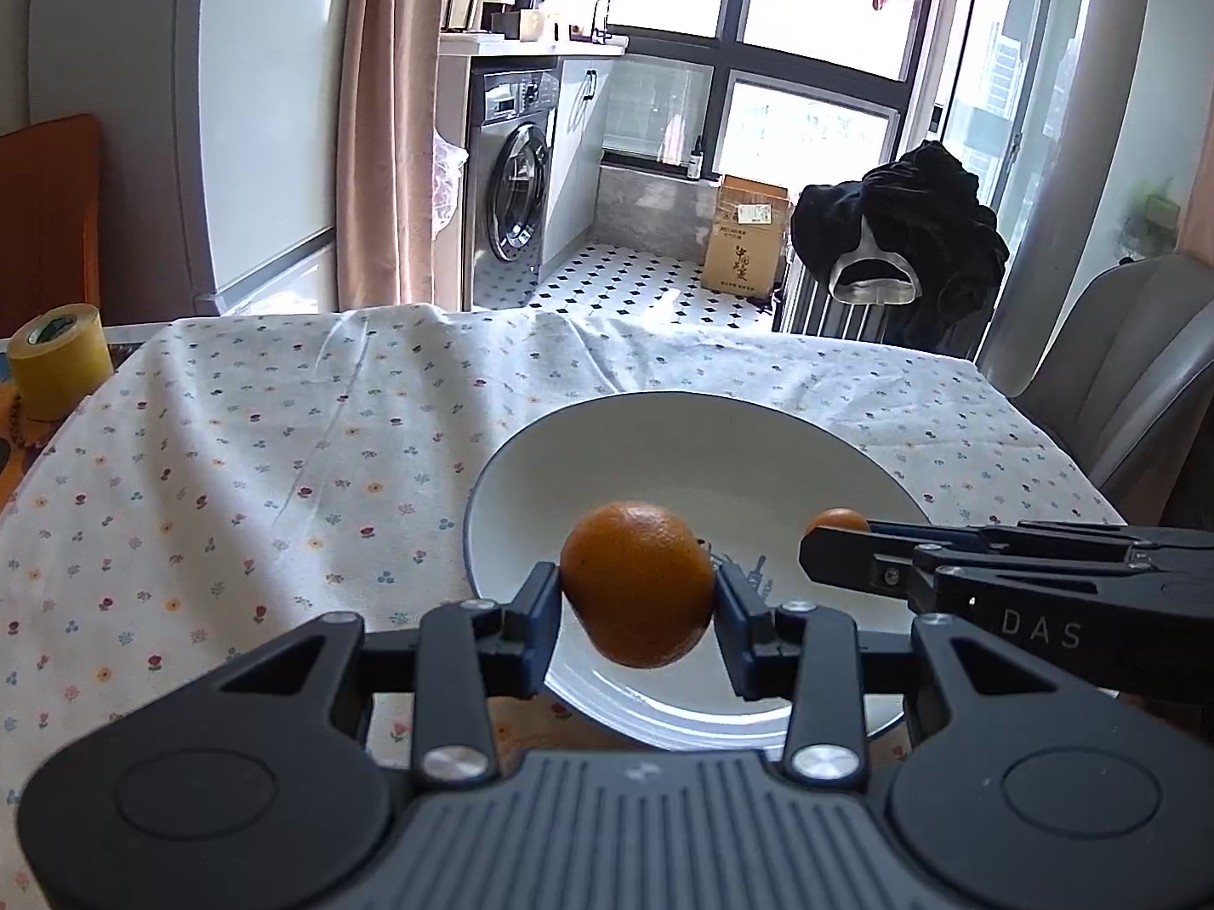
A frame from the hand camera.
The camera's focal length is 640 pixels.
Give me the width of the orange at (635, 568), please. I need it in cm.
Answer: approximately 3.2 centimetres
